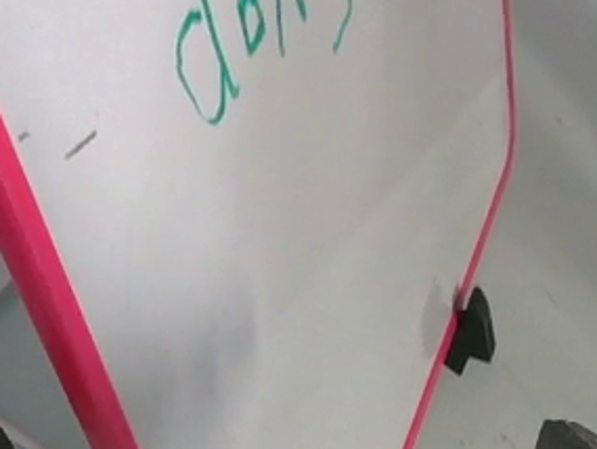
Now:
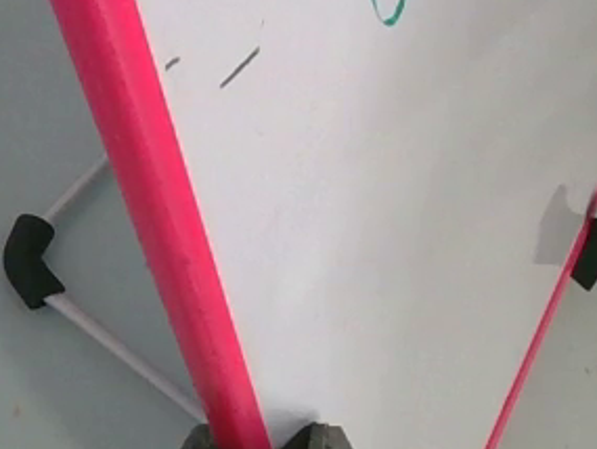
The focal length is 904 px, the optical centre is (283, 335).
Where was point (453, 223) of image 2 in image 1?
[285, 256]
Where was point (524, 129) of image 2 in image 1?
[354, 197]
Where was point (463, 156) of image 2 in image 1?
[289, 202]
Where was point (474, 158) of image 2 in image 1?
[301, 206]
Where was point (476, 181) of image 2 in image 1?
[306, 228]
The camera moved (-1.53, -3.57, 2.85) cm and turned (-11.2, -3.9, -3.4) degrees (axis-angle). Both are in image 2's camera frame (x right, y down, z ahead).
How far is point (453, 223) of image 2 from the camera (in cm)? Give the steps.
Match in image 1: (285, 256)
Lens distortion: small
Corrected for the turn = (285, 256) rotated by (11.2, 3.9, 3.4) degrees = (358, 74)
Parallax in y = 74 - 223 = -149 px
Pixels from centre = 74 - 335 = -261 px
Depth = (focal length * move down - pixels from centre * move ahead) / parallax = (904 * (-3.57) - (-261) * 2.85) / (-149) = (-3227.28 - (-743.85)) / (-149) = -2483.43 / (-149) = 16.7 cm
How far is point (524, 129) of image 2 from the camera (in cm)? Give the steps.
Match in image 1: (354, 197)
Lens distortion: small
Corrected for the turn = (354, 197) rotated by (11.2, 3.9, 3.4) degrees = (436, 13)
Parallax in y = 13 - 129 = -116 px
Pixels from centre = 13 - 335 = -322 px
Depth = (focal length * move down - pixels from centre * move ahead) / parallax = (904 * (-3.57) - (-322) * 2.85) / (-116) = (-3227.28 - (-917.7)) / (-116) = -2309.58 / (-116) = 19.9 cm
